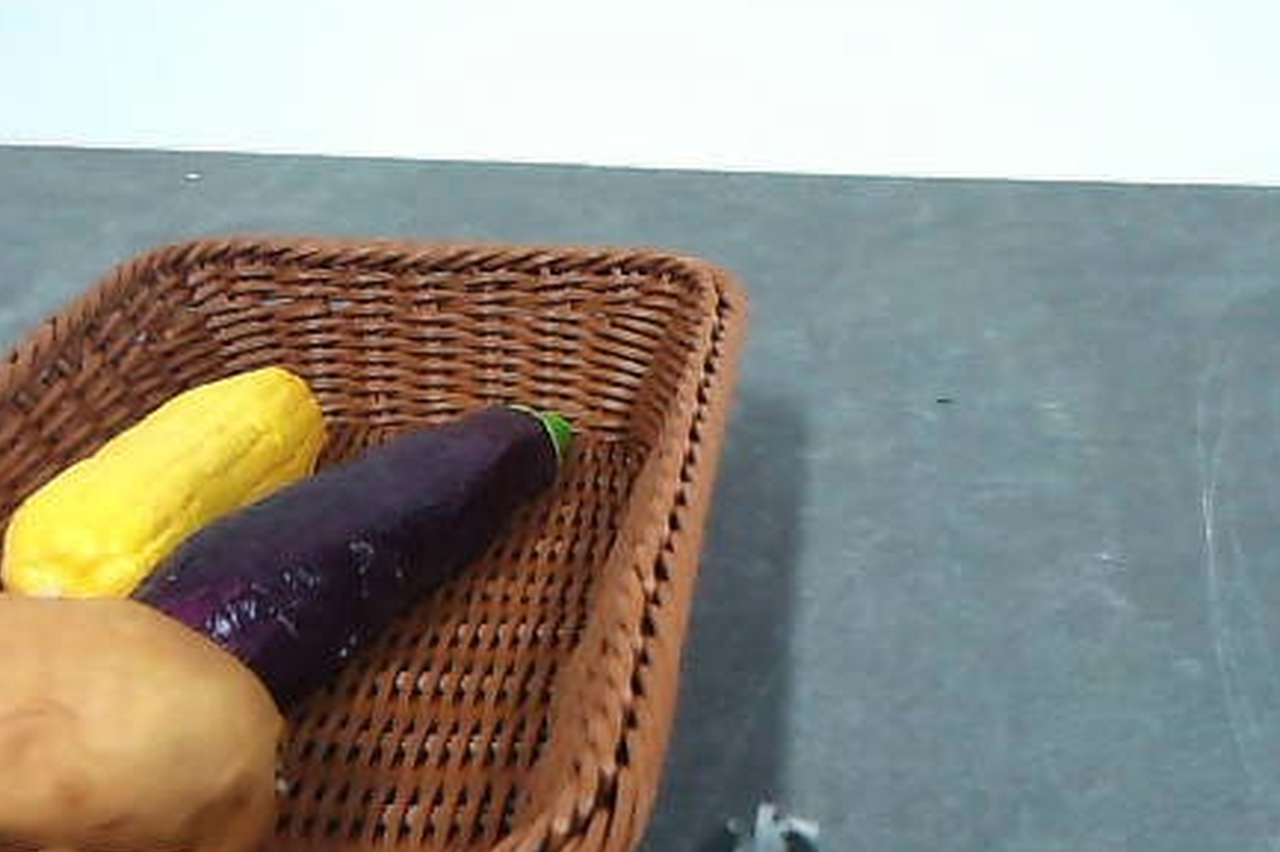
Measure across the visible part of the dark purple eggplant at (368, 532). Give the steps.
True size: about 4.0 cm
Endpoints: (319, 471), (420, 595)
Size in pixels = sqrt((420 - 319)^2 + (595 - 471)^2) = 160 px
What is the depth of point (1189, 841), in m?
0.303
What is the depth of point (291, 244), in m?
0.422
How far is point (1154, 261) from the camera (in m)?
0.616
